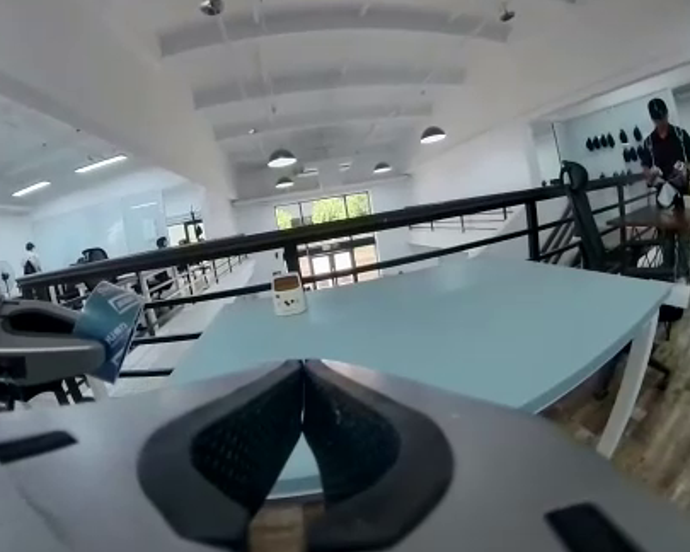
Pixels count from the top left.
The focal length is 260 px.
Between the tape located at (108, 324) and the spot at pixel (229, 242), the nearer to the camera turns out to be the tape located at (108, 324).
The camera is separated from the spot at pixel (382, 285) by 1.0 m.
Seen from the camera, the spot at pixel (382, 0) lies at a depth of 2.3 m.
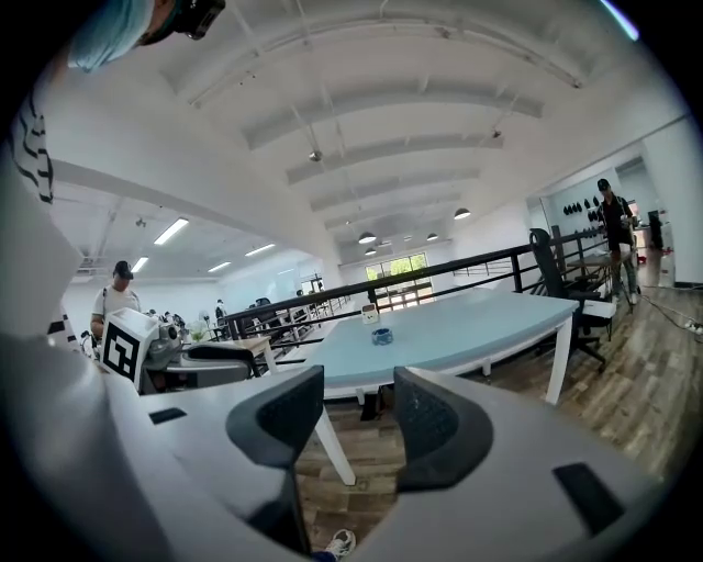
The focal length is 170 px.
Between the spot at pixel (361, 221) and the spot at pixel (378, 409), the nearer to the camera turns out to be the spot at pixel (378, 409).
The camera is separated from the spot at pixel (298, 198) by 4.0 m.
Seen from the camera, the spot at pixel (459, 223) lies at a depth of 6.5 m.
